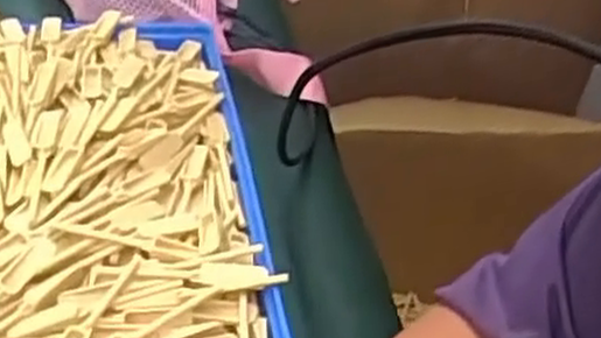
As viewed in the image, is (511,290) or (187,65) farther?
(187,65)

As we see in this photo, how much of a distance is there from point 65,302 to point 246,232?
0.108m

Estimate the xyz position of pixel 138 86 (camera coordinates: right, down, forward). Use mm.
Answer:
(-103, -52, 574)

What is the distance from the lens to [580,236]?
1.143 feet

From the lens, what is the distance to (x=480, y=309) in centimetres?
39.3

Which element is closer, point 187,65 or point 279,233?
point 279,233

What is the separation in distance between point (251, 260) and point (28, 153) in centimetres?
14.5

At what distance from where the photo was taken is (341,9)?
3.668 feet

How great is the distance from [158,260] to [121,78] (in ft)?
0.501

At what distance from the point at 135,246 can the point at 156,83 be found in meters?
0.140

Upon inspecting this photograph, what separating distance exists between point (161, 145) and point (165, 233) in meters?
0.073

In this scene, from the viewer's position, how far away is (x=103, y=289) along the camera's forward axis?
46.0cm

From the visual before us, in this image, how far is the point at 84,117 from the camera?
21.57 inches

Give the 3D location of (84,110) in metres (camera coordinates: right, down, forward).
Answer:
(-0.132, -0.036, 0.552)

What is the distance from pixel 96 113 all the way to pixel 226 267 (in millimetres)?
149

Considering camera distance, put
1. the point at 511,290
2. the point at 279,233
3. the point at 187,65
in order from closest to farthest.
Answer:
the point at 511,290 < the point at 279,233 < the point at 187,65

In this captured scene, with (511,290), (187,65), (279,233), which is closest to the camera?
(511,290)

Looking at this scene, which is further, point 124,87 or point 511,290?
point 124,87

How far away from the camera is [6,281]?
0.452 metres

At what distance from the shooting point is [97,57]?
0.601m

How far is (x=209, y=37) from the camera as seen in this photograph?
651 millimetres

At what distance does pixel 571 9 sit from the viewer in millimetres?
1231

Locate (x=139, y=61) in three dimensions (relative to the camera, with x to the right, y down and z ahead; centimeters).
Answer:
(-10.6, -7.1, 59.6)
